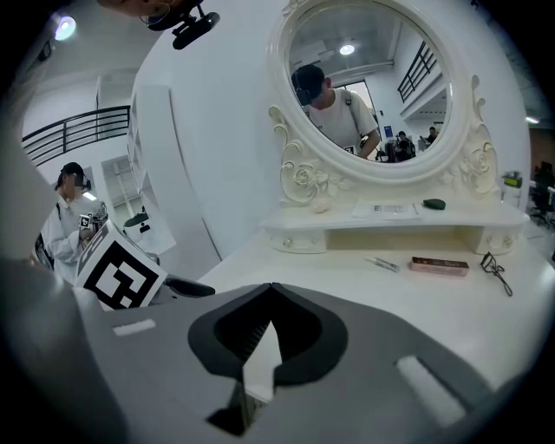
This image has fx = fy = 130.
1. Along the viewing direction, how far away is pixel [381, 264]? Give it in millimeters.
Somewhere near 222 mm.
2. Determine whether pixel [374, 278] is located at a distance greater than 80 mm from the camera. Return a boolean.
true
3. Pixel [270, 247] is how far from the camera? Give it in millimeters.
413 mm from the camera.
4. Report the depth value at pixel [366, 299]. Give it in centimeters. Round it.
17 cm from the camera.
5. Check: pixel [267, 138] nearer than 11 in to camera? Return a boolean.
false
